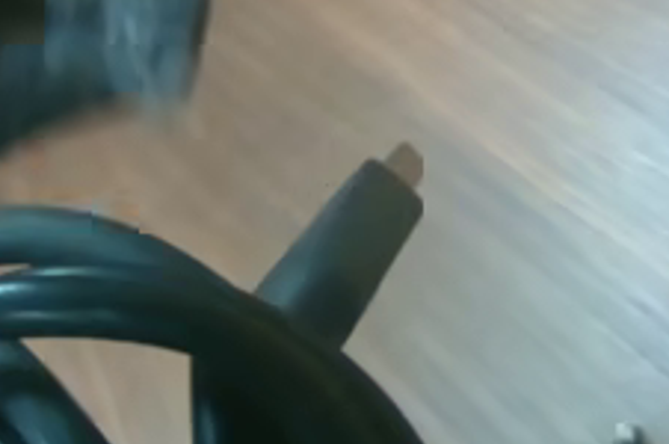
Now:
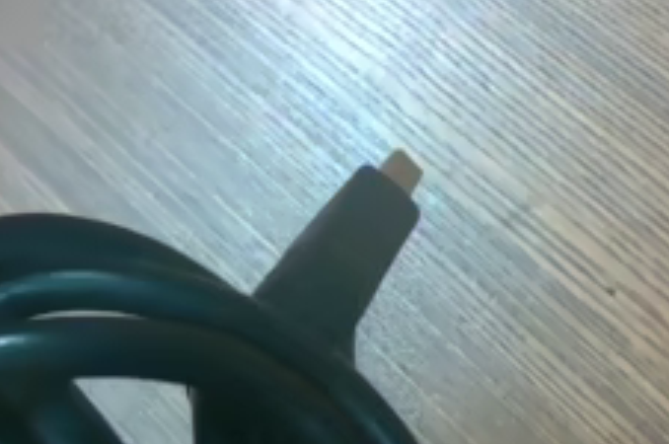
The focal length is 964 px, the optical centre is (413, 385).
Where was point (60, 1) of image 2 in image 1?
[430, 241]
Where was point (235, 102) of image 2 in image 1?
[573, 322]
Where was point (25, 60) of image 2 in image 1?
[400, 289]
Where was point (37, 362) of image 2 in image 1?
on the gripper
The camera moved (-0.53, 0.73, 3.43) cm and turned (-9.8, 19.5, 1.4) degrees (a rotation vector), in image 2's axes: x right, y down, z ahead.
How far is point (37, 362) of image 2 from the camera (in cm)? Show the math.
In image 1: it moves with the camera, so can't triangulate
Depth by eye ≈ 7.2 cm
